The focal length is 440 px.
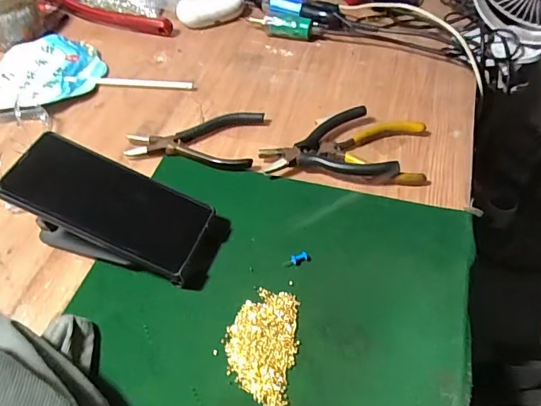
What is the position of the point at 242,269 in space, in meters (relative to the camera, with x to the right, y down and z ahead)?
(-0.024, 0.057, 0.372)

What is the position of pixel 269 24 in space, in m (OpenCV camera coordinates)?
(-0.001, -0.233, 0.592)

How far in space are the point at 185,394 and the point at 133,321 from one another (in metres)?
0.08

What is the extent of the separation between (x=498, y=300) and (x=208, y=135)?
3.572 ft

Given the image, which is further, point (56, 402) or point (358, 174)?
point (358, 174)

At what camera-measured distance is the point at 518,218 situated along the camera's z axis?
4.010 ft

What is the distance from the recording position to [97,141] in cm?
49.3

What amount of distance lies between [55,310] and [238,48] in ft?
1.27

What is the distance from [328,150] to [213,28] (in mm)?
293

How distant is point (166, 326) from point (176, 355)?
1.04 inches

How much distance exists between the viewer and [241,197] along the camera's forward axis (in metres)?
0.43

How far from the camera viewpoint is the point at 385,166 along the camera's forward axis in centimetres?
41.5

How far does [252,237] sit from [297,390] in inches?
5.41

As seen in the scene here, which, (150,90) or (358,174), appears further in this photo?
(150,90)

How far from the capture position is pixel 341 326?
334 mm

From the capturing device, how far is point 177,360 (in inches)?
12.80

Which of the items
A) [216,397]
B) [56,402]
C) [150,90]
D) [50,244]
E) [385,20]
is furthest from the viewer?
[385,20]

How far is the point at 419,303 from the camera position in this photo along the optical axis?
0.34 m

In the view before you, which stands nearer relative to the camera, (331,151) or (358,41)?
(331,151)

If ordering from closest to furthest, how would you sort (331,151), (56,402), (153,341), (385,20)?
(56,402), (153,341), (331,151), (385,20)

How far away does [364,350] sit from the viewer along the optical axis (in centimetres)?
32.0

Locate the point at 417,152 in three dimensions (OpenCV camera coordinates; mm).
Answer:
(151, -51, 458)

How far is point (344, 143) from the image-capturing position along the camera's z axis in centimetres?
45.6
